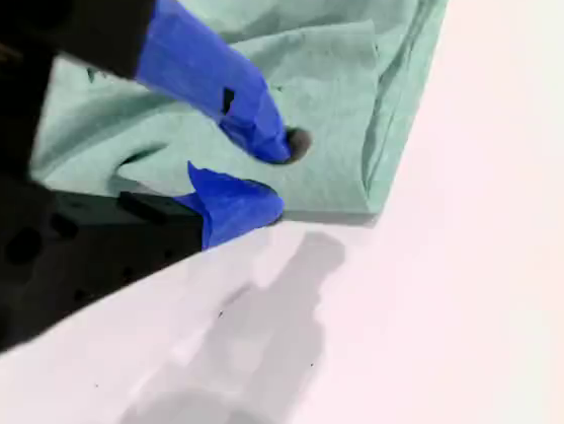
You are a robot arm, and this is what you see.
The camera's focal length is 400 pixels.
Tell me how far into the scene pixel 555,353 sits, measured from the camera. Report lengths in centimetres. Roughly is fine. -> Somewhere near 10 cm.
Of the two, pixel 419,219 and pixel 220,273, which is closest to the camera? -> Pixel 419,219 is in front.
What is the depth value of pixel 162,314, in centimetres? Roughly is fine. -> It's roughly 16 cm from the lens.
